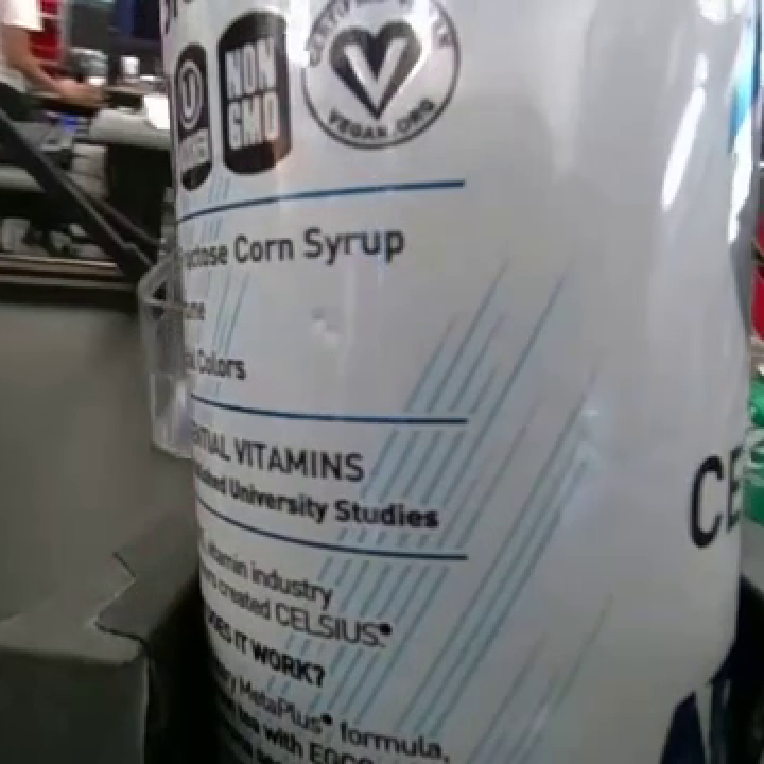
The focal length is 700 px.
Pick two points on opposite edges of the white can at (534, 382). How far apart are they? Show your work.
True size ≈ 5.3 cm
Edge pixels: (189, 382), (748, 382)
Apparent size = 748 - 189 = 559 px
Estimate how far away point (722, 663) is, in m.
0.063
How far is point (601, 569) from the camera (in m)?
0.057
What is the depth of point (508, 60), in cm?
5.2
